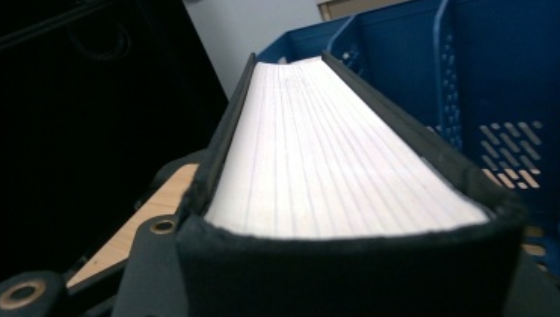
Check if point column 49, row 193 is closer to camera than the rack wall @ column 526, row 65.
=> No.
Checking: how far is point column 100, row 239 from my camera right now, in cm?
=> Estimated at 160.7 cm.
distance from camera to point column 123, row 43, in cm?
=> Its depth is about 154.1 cm.
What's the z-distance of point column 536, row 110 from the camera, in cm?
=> Maybe 29.7 cm.
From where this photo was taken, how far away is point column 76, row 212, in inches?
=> Roughly 57.9 in from the viewpoint.
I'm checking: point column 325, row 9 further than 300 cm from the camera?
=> No.
